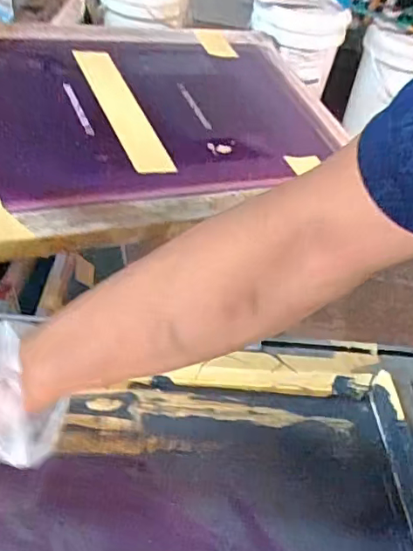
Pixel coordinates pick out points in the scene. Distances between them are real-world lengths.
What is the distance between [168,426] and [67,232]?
215mm

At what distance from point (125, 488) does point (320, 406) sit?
190mm

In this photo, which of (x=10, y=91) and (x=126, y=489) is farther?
(x=10, y=91)

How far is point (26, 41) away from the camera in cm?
70.9

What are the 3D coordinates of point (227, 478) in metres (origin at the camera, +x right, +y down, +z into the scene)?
(0.016, 0.159, 0.391)

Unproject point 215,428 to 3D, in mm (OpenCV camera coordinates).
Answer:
(7, 126, 417)

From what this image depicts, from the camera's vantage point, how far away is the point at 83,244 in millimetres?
522

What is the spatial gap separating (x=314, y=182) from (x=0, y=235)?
1.039 feet

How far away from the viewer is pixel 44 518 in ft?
1.106

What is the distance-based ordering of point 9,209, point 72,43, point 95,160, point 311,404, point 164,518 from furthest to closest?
point 72,43
point 95,160
point 9,209
point 311,404
point 164,518

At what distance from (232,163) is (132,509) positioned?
0.430 metres

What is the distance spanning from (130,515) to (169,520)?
0.029 meters

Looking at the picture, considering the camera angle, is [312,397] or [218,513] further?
[312,397]

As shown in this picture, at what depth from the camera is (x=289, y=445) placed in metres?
0.423

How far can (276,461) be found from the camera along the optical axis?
41.0 cm

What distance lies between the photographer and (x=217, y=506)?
0.374 meters

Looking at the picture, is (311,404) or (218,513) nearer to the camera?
(218,513)

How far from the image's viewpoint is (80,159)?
1.963 feet

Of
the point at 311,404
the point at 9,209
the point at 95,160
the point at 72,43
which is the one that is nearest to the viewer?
the point at 311,404

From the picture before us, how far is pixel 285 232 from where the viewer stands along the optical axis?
0.280m

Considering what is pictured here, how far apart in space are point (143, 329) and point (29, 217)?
0.257m

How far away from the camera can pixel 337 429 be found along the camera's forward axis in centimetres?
44.4

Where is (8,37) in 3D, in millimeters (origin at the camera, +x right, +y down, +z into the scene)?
(-249, -289, 706)
